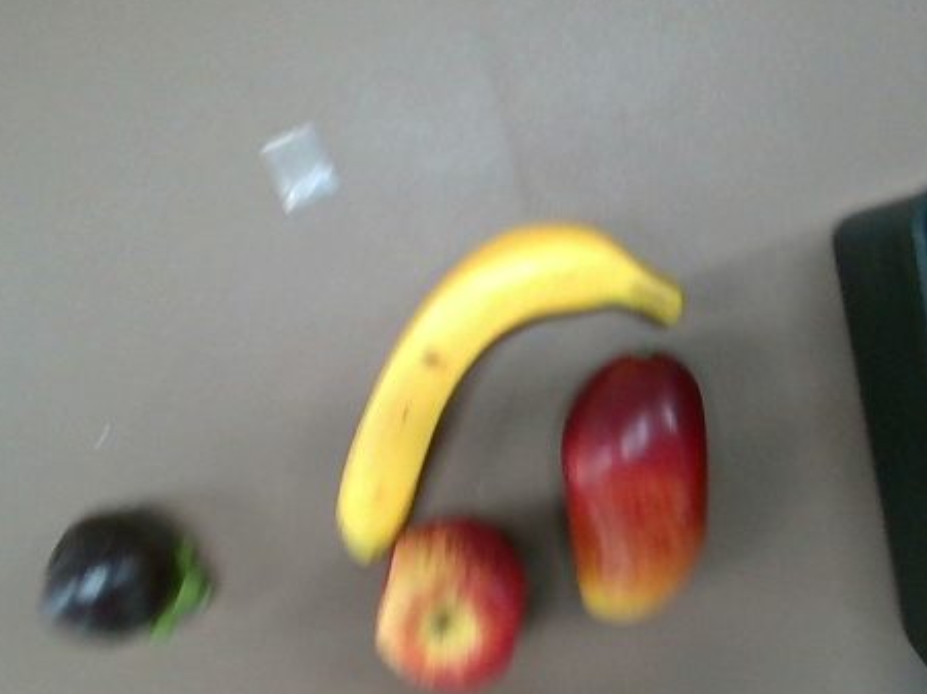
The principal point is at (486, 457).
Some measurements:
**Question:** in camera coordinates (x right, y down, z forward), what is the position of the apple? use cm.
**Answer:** -1.6, 6.3, 34.6

